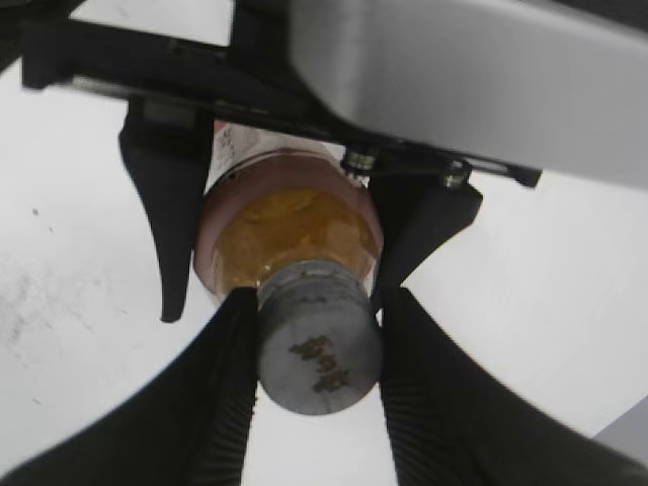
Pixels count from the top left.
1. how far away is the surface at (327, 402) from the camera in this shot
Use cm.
10.2 centimeters
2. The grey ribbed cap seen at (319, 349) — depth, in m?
0.098 meters
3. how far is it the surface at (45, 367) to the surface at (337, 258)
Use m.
0.274 meters
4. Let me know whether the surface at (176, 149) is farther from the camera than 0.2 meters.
No
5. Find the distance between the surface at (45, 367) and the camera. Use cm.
31.6 centimeters
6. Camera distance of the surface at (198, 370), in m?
0.083 meters
